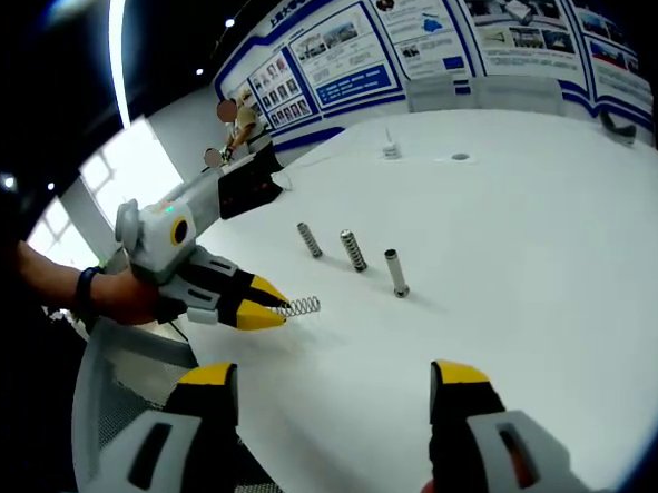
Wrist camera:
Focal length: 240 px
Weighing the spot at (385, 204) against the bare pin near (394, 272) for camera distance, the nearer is the bare pin near (394, 272).
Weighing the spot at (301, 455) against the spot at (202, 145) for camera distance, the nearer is the spot at (301, 455).
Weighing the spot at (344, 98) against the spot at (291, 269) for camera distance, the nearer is the spot at (291, 269).
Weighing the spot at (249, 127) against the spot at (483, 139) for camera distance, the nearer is the spot at (483, 139).
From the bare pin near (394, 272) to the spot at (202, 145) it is 4810 mm.
